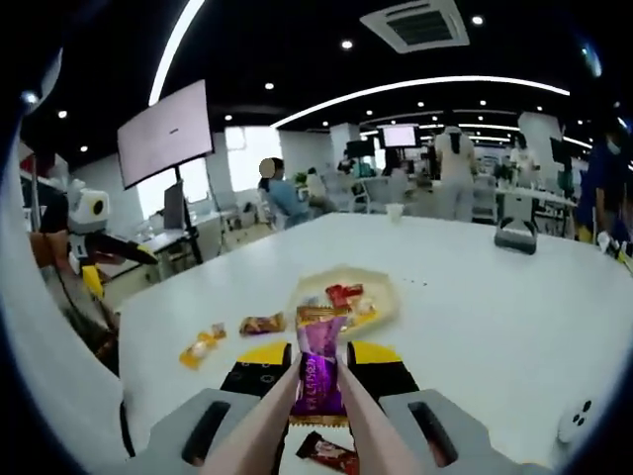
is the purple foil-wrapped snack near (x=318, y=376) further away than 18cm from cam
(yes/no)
No
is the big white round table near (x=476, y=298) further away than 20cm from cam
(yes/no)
Yes
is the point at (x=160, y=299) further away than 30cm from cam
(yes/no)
Yes
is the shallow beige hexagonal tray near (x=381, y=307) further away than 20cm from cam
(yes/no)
Yes
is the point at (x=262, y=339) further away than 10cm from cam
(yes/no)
Yes
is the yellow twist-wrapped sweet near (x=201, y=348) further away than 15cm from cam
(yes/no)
Yes
